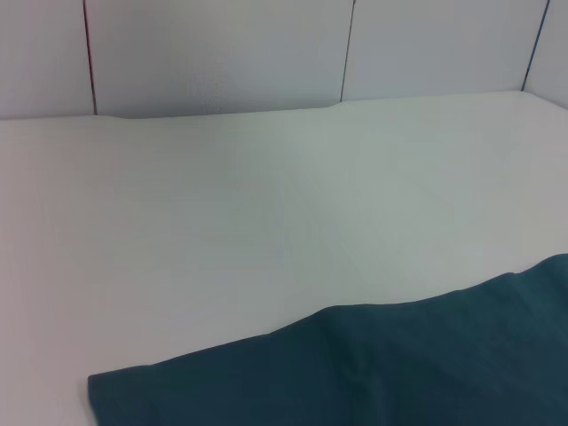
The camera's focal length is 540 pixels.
Between the spot at [387, 311] and the spot at [456, 269], the one that lies farther from the camera is the spot at [456, 269].
Between the spot at [169, 36] and the spot at [424, 30], the one that lies farther from the camera is the spot at [424, 30].
Between the spot at [330, 378] and the panelled white wall @ [222, 53], the one that lies farther from the camera is the panelled white wall @ [222, 53].
Between the spot at [432, 169] and the spot at [526, 75], the one that lies farther from the camera is the spot at [526, 75].
The real-world distance between the panelled white wall @ [222, 53] and the spot at [169, 36] is approximately 8 centimetres.
As the crow flies, the spot at [424, 30] to the spot at [387, 311] is 61 centimetres.
